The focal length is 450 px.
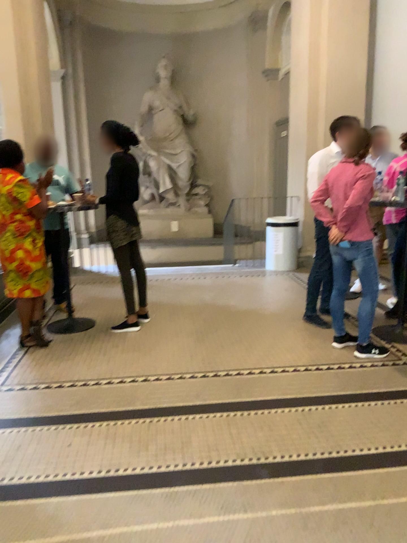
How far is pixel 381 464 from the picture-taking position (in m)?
2.15

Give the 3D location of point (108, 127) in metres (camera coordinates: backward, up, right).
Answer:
(-3.71, 1.17, -0.79)

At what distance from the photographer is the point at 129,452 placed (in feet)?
7.47

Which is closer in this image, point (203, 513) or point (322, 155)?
point (203, 513)

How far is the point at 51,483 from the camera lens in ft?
6.72

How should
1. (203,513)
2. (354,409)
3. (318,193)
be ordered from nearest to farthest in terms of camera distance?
(203,513) < (354,409) < (318,193)

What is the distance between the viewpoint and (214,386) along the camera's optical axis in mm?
2955

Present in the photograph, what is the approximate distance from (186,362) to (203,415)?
0.75 m

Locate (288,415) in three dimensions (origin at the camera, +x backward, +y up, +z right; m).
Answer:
(-2.59, -0.84, 0.48)

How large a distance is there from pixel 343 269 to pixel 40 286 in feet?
7.77

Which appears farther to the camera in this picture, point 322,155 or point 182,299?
point 182,299

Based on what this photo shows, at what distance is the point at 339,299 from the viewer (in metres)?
3.47

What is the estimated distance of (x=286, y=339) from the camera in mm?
3760

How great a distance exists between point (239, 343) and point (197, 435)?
1.34 meters

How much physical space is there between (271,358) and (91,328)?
67.2 inches

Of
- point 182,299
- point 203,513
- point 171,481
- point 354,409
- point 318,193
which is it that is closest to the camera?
point 203,513

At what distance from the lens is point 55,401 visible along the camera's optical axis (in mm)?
2791

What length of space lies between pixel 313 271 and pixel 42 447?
96.0 inches

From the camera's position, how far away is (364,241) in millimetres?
3283

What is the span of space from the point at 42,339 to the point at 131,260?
989mm

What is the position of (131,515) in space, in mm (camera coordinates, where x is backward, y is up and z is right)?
(-1854, -1008, -300)

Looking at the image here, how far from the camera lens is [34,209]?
136 inches

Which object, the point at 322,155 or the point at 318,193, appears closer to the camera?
the point at 318,193
